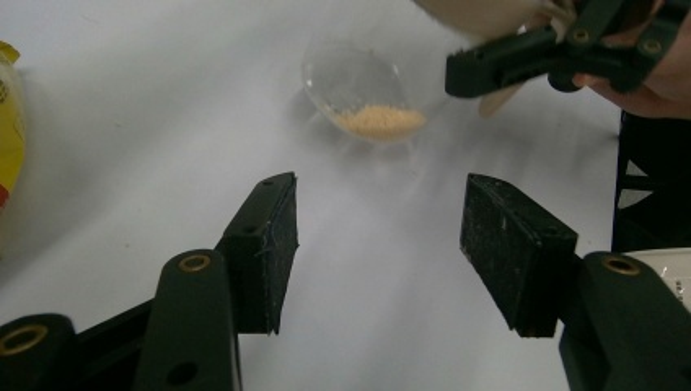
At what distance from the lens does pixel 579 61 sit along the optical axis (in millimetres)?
136

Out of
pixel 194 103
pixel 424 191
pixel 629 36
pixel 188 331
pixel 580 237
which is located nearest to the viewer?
pixel 188 331

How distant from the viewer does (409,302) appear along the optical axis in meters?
0.18

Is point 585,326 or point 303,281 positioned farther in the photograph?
point 303,281

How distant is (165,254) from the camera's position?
15.3cm

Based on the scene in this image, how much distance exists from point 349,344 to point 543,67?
0.15 m

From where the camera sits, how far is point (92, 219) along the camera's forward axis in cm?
14.8

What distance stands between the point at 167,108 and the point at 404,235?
0.14m

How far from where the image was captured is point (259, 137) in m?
0.19

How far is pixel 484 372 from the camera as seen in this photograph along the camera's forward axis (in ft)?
0.60

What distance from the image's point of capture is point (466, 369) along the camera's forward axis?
0.18 m

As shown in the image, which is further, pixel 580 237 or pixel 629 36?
pixel 580 237

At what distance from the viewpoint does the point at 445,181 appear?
231 millimetres

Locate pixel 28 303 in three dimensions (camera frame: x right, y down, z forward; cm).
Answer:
(-11.7, 4.0, 12.9)

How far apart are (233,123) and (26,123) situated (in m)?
0.09

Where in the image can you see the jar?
(370, 90)

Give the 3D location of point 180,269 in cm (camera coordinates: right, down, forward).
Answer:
(-3.2, 1.4, 6.8)
